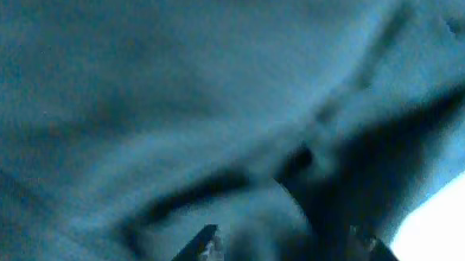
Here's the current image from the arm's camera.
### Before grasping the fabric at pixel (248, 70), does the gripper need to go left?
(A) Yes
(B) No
A

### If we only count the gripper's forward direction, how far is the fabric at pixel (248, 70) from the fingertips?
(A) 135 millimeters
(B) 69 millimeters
B

